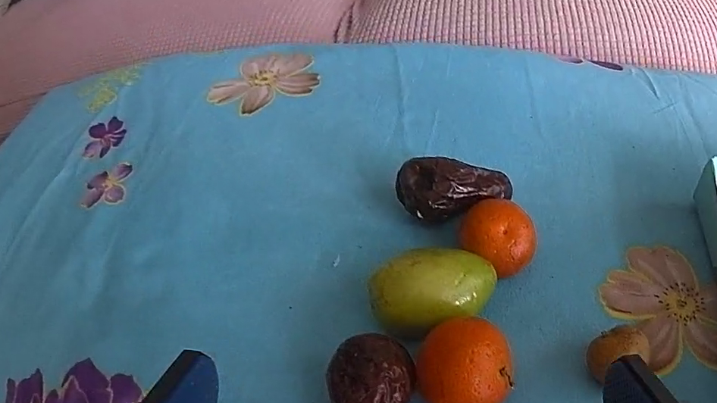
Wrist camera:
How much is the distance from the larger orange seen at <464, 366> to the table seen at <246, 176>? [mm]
180

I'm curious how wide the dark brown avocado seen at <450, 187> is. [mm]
28

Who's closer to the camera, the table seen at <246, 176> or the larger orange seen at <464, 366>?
larger orange

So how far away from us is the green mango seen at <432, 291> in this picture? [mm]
181

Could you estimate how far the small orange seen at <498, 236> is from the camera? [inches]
8.0

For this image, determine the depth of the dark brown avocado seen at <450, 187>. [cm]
21.6

